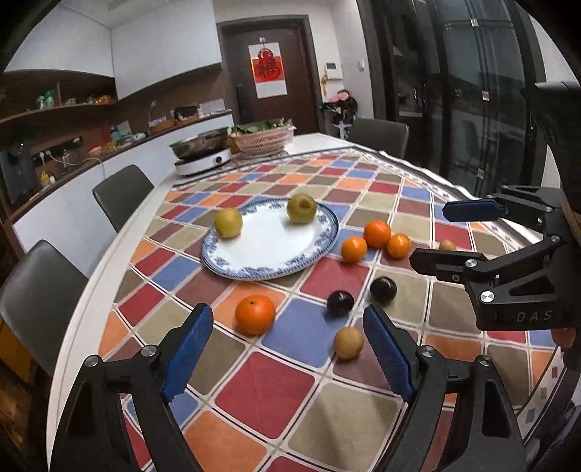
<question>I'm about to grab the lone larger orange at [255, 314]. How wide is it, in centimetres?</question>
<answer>3.9 cm</answer>
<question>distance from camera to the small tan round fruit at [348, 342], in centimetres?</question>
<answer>16.8 cm</answer>
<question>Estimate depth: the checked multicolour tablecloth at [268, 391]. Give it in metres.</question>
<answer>0.161 m</answer>
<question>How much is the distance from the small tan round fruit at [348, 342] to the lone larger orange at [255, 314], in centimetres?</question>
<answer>8.7 cm</answer>
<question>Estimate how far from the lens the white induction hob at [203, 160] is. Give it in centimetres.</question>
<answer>74.3 cm</answer>
